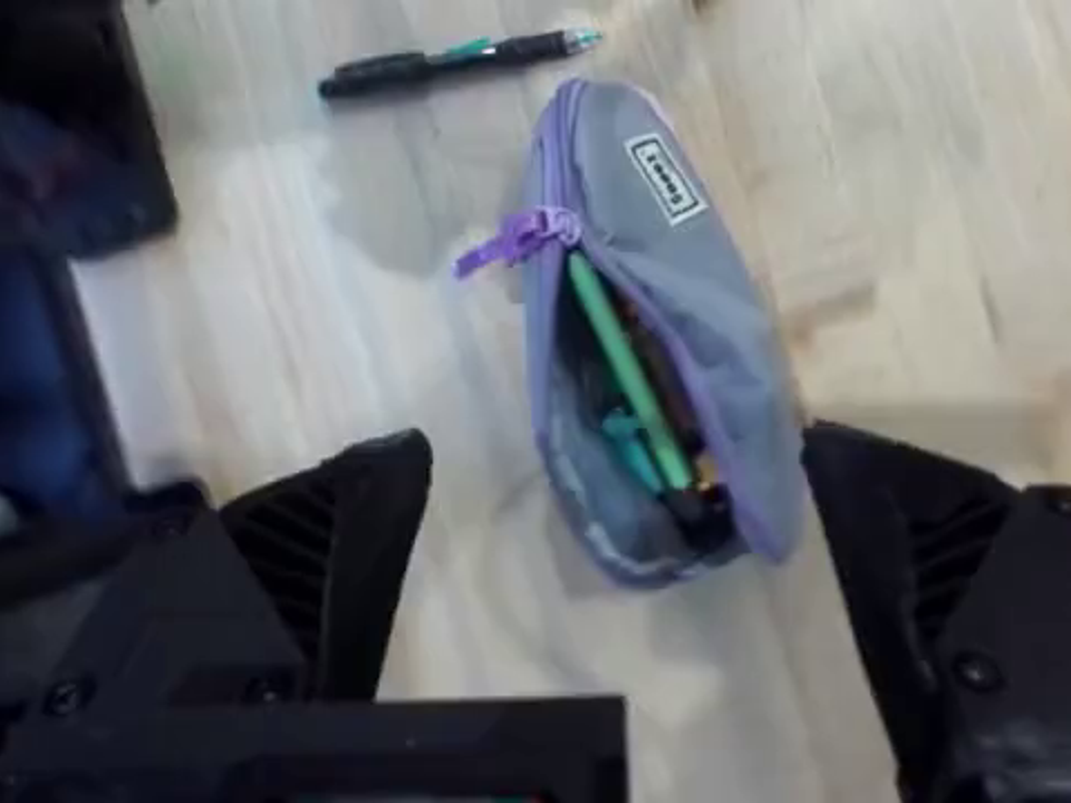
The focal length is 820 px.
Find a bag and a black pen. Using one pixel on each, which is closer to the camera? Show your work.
Bag: at (614, 192), depth: about 31.8 cm
Black pen: at (391, 70), depth: about 40.3 cm
Compare the depths: 31.8 < 40.3
Answer: bag
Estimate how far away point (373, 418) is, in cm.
42.2
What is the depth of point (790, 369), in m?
0.387
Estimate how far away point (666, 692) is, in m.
0.402
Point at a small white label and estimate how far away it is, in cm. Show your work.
Pixel: (679, 199)
Opposite edges: (642, 137), (690, 217)
Size in pixels = sqrt((690 - 642)^2 + (217 - 137)^2) = 93 px
Physical size: about 3.9 cm
Distance from the camera = focal length * physical size / size in pixels = 820 * 3.9 / 93 = 34.4 cm
